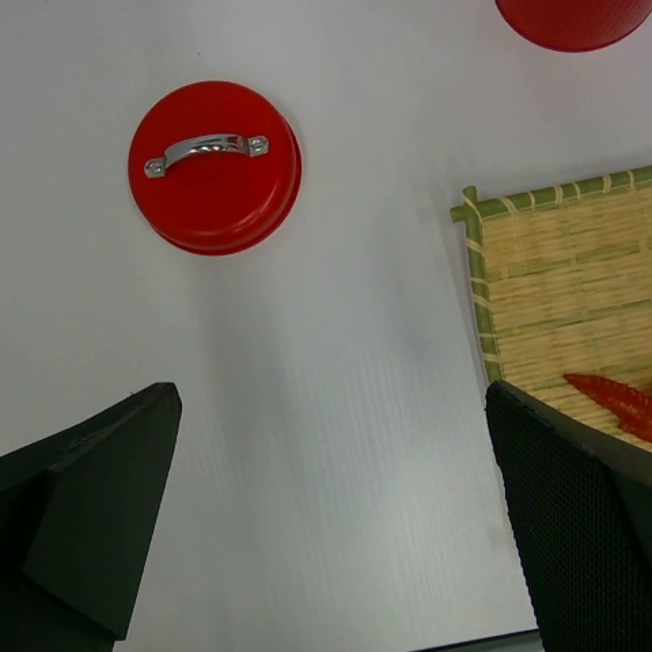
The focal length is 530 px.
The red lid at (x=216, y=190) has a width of 10.9 centimeters.
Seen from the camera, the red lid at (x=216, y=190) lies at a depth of 31.9 centimeters.
